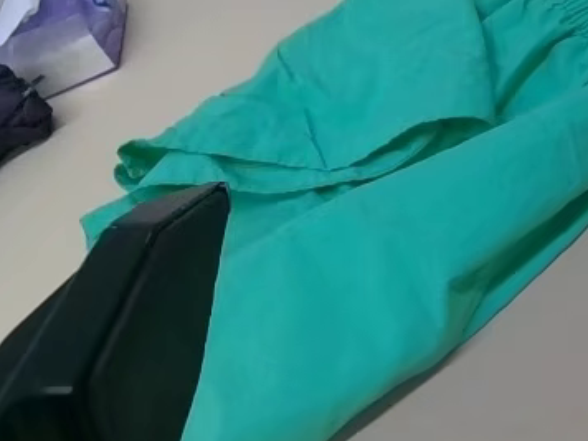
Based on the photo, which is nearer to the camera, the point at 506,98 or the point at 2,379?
the point at 2,379

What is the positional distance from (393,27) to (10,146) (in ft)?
1.048

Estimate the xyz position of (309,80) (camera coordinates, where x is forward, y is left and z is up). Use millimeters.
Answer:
(420, -10, 91)

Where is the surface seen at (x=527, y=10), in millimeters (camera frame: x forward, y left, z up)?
(359, -136, 123)

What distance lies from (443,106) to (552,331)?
0.428ft

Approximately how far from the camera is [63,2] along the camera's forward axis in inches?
22.26

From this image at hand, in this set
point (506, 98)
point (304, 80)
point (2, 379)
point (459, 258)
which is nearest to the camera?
point (2, 379)

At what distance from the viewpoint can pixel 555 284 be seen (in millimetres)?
274

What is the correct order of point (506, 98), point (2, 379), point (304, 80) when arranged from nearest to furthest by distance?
1. point (2, 379)
2. point (506, 98)
3. point (304, 80)

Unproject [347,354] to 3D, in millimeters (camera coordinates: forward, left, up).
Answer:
(258, -21, -52)

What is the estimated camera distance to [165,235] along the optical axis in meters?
0.080

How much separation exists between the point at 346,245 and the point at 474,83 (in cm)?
12.4

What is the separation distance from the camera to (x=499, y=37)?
35.8 centimetres

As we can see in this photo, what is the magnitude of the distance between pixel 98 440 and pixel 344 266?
0.688 ft

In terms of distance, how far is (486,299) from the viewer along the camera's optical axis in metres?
0.276

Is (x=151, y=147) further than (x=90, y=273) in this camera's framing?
Yes

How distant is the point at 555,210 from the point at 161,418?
231 mm

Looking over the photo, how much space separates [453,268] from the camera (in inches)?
10.35

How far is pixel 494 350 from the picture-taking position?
26.8cm

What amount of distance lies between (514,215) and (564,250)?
0.035 metres

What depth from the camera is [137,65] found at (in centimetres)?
56.7

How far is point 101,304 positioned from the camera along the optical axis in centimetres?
7.0

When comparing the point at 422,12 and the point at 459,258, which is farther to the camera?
the point at 422,12
